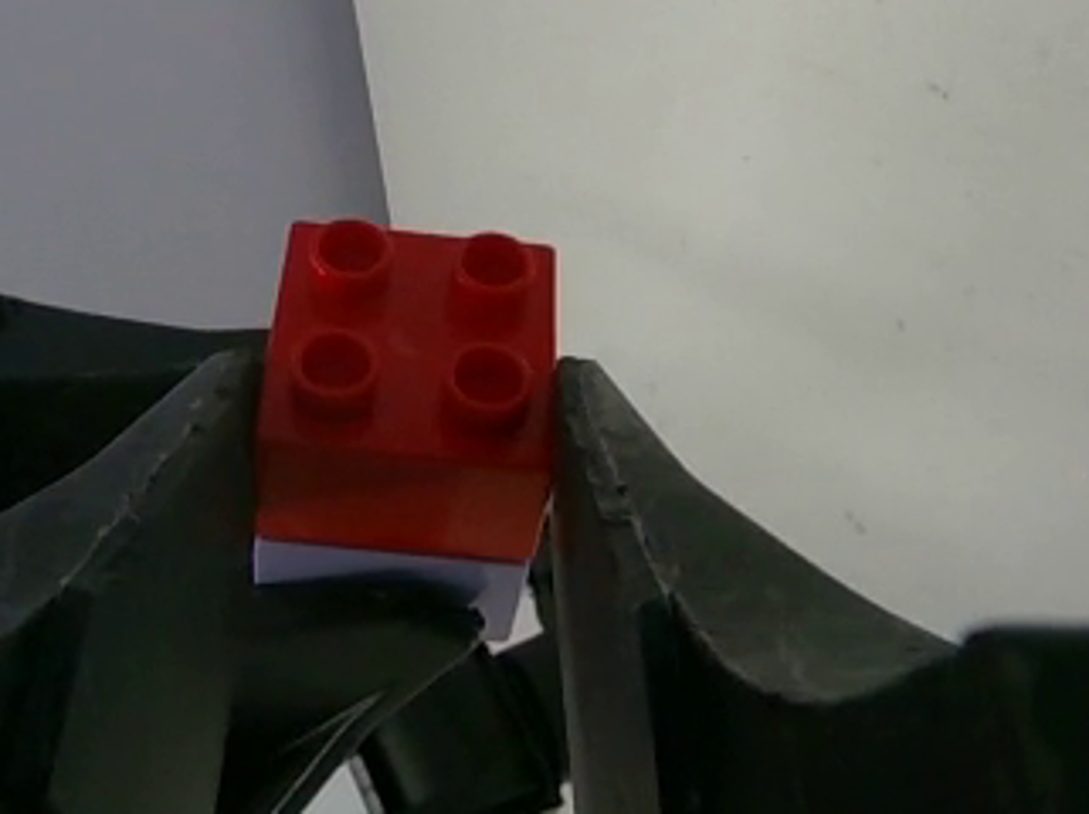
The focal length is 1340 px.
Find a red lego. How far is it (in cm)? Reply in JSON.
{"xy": [402, 435], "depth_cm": 13.7}
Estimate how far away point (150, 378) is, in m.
0.195
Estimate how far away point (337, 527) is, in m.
0.146
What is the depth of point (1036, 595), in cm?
36.9
